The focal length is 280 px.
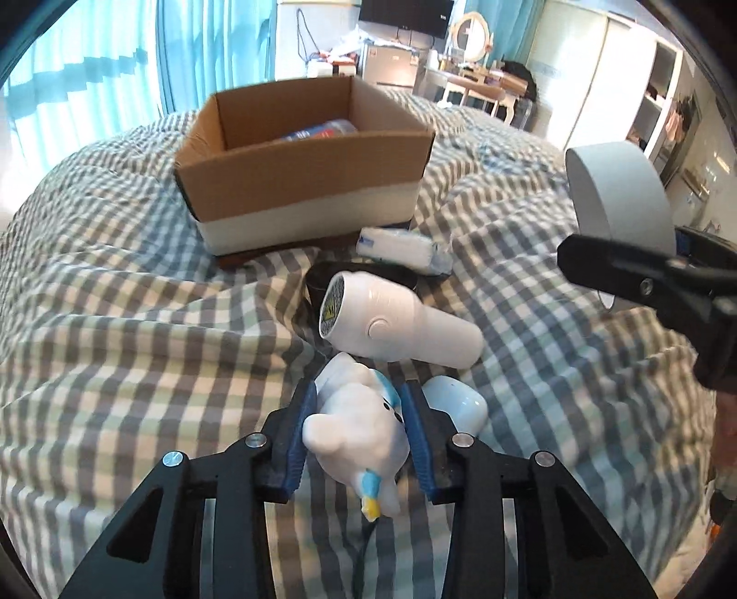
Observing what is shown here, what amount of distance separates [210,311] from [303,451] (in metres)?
0.106

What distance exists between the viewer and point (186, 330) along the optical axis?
122 millimetres

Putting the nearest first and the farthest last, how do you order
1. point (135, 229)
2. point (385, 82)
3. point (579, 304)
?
point (579, 304), point (135, 229), point (385, 82)

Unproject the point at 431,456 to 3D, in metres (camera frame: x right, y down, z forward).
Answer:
(0.021, 0.041, 0.074)

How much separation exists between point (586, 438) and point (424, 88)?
2.512m

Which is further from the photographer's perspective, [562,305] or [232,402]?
[562,305]

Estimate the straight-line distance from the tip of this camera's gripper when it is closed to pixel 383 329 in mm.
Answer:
31

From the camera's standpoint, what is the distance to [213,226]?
0.182 m

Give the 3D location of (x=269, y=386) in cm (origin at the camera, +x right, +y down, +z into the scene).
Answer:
(-4.6, 3.7, 13.9)

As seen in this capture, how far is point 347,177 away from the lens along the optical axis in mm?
178

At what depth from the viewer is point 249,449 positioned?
7.2cm

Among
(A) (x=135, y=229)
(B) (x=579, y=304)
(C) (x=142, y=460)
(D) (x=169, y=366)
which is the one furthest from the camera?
(A) (x=135, y=229)

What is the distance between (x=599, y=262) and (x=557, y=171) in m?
0.391

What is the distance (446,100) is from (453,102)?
0.199 feet

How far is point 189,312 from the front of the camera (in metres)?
0.147

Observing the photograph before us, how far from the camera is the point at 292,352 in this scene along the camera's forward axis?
0.485ft

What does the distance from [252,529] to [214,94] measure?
1.279ft

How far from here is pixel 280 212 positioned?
0.619 ft

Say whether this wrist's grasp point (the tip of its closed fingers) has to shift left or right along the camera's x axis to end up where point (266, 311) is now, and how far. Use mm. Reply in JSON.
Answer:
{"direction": "left", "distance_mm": 51}

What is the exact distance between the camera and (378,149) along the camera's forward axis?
0.164 metres

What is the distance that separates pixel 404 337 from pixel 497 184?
277mm

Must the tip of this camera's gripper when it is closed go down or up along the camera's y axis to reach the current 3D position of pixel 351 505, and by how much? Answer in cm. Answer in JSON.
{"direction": "down", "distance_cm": 5.8}

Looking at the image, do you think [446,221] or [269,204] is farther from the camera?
[446,221]

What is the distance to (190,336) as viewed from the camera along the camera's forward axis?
0.123m

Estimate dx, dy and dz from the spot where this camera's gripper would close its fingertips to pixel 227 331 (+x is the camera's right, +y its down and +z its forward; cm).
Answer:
(-6.5, -2.7, 0.1)

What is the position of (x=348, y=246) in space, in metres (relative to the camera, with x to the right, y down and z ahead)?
(-0.008, -0.059, 0.236)

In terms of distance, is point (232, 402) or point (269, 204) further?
point (269, 204)
